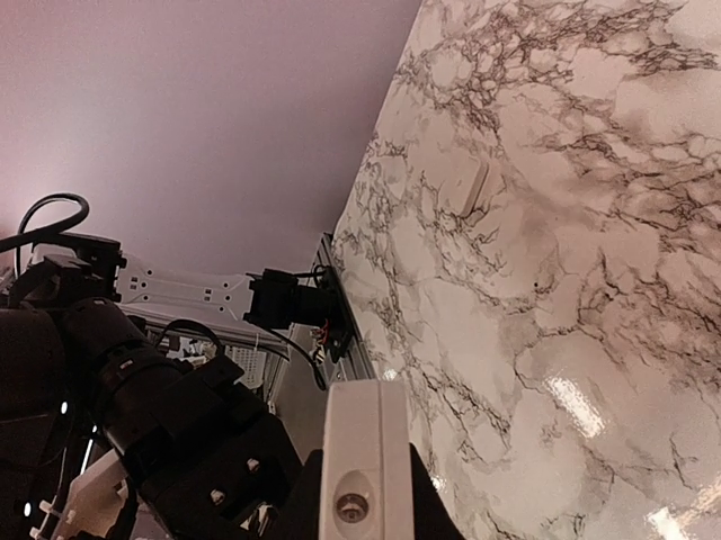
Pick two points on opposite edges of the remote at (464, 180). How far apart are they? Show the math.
True size ≈ 5.3 cm
Endpoints: (450, 211), (474, 162)
Apparent size = √((474 − 450)² + (211 − 162)²) = 55 px
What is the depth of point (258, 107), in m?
0.647
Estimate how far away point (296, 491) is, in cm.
7.1
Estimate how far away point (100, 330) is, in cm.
17.6
